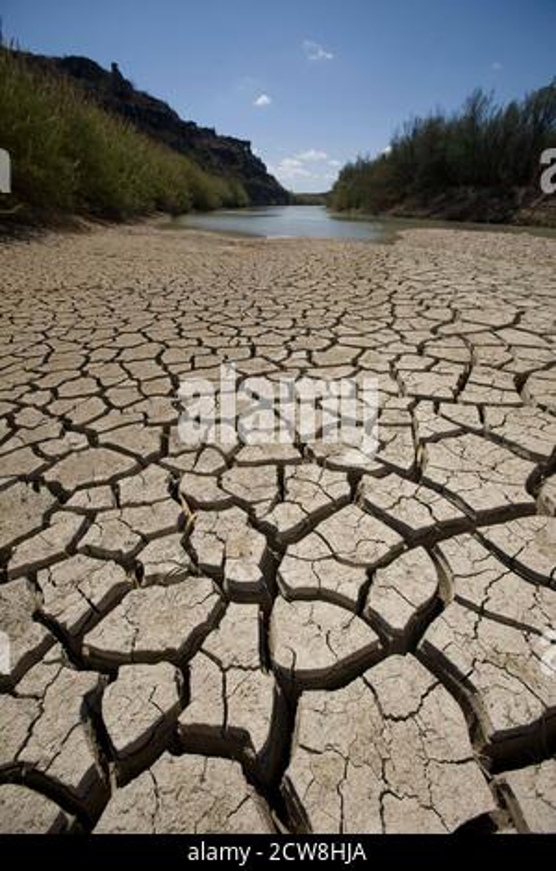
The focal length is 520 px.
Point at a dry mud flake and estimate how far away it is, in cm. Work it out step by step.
Location: (384, 757)
Opposite edges: (291, 757), (473, 758)
Span in pixels = sqrt((473 - 291)^2 + (758 - 757)^2) = 182 px
Real span: about 27.0 cm
Depth = focal length * real span / span in pixels = 520 * 27.0 / 182 = 77.1 cm
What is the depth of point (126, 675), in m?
0.799
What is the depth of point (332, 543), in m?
0.845
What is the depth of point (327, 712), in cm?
78.7
